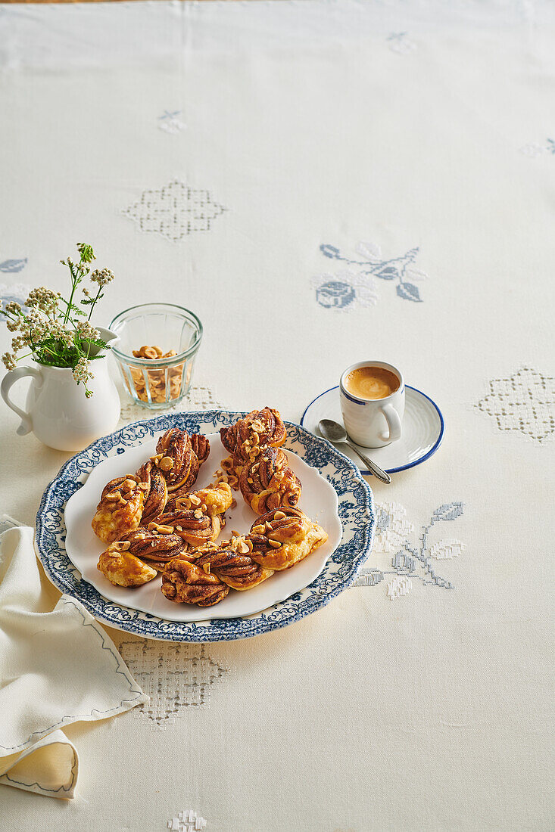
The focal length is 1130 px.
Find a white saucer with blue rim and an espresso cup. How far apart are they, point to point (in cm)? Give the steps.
White saucer with blue rim: at (397, 451), depth ≈ 108.2 cm
Espresso cup: at (372, 404), depth ≈ 104.7 cm
Difference across the image ≈ 5.2 cm
Depth difference = 108.2 - 104.7 = 3.5 cm
Straight-line distance = sqrt(difference across the image^2 + depth difference^2) = sqrt(5.2^2 + 3.5^2) = 6.3 cm
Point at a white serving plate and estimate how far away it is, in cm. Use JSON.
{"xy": [235, 519], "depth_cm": 100.8}
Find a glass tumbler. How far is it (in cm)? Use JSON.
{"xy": [157, 352], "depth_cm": 114.2}
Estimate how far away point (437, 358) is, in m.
1.19
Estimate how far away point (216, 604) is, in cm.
92.3
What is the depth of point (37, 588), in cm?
94.8
